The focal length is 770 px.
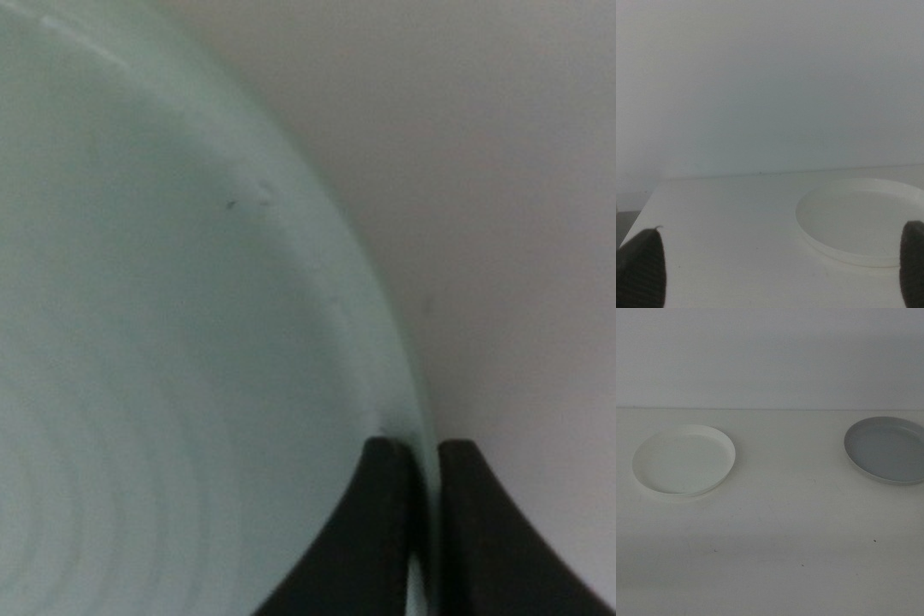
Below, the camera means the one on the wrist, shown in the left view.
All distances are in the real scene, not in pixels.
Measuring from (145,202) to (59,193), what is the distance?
14 millimetres

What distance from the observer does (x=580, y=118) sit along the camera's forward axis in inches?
4.39

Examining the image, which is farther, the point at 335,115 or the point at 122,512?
the point at 122,512

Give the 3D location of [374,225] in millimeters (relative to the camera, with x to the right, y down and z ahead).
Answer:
(10, -13, 120)

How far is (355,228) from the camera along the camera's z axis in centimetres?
12.1

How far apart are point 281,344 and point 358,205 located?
2.6 centimetres

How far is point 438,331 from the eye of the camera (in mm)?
123

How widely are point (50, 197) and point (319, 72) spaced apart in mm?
46

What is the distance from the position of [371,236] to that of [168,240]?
0.032 m

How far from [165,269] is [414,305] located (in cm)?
4.0

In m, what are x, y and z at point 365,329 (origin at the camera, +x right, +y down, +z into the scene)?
(0.009, 0.003, 0.124)

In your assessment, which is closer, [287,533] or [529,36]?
[529,36]

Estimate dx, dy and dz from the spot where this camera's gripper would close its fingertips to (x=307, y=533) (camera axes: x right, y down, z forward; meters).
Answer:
(-0.016, 0.006, 0.015)

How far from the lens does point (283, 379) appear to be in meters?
0.127

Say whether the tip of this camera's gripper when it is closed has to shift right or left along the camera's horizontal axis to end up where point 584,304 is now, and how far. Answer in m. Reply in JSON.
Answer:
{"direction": "right", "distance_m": 0.027}

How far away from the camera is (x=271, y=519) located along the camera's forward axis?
134 mm

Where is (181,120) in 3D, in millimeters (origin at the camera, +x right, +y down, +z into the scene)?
(-19, -28, 118)

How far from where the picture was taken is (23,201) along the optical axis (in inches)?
4.93

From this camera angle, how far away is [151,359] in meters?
0.129

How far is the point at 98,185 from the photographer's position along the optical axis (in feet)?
0.403

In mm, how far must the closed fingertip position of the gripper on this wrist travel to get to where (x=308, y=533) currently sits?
23

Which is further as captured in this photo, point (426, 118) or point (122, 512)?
point (122, 512)

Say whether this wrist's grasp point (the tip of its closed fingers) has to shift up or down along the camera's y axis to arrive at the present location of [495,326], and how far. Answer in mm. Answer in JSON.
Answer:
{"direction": "up", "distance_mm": 30}

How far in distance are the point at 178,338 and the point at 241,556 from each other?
0.041 m

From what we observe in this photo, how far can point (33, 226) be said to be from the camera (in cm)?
12.6
